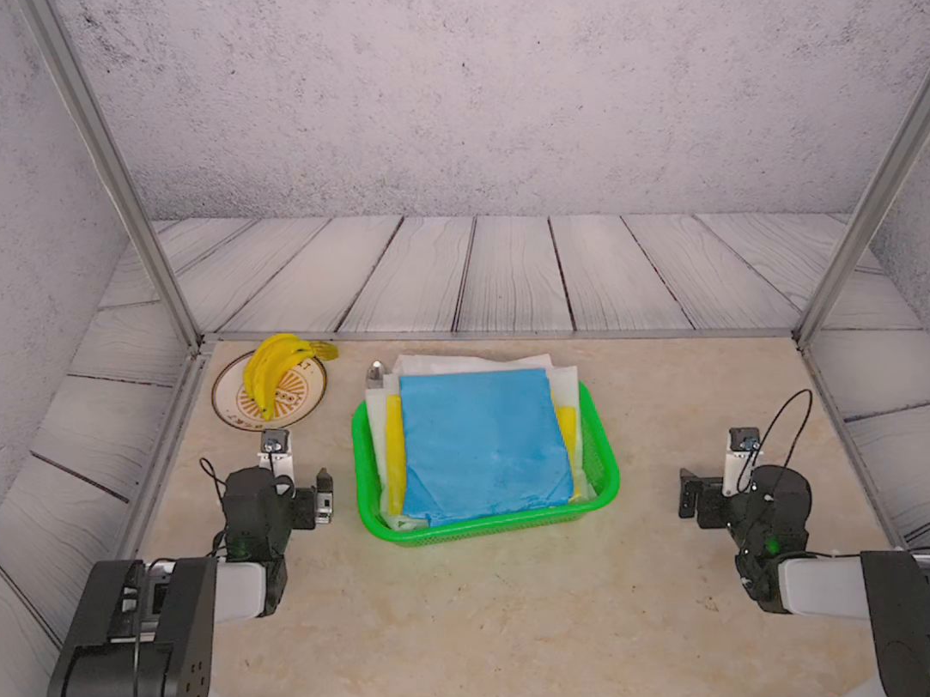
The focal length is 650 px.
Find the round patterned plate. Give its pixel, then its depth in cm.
(300, 391), 114.6 cm
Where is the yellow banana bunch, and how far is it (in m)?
(273, 354), 1.124 m
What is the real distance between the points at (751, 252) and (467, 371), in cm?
55.5
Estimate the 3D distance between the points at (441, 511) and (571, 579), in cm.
21.6
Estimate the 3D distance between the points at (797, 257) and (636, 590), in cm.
66.7
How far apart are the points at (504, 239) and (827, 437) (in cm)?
63.6
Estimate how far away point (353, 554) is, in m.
0.954
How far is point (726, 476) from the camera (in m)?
0.854
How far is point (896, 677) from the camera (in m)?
0.485
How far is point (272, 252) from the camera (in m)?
1.137
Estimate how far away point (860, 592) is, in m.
0.522
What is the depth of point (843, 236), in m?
1.096
